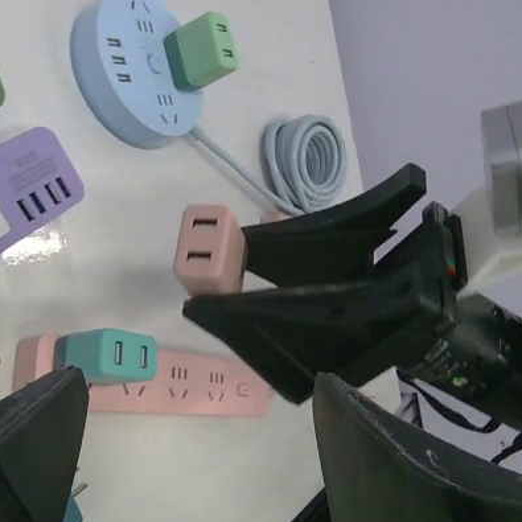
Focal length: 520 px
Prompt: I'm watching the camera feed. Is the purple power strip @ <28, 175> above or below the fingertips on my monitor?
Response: above

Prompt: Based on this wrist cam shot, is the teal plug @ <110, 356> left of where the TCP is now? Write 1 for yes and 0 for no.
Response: 1

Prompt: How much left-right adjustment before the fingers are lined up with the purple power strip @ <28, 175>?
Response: left: 0.103 m

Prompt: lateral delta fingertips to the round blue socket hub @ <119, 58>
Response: left: 0.065 m

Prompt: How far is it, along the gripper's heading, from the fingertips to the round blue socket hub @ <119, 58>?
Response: approximately 0.281 m

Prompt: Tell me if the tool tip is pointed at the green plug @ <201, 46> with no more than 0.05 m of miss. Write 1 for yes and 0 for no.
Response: 1

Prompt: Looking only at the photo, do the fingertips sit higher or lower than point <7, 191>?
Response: lower

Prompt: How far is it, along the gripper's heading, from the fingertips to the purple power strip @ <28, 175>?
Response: approximately 0.164 m

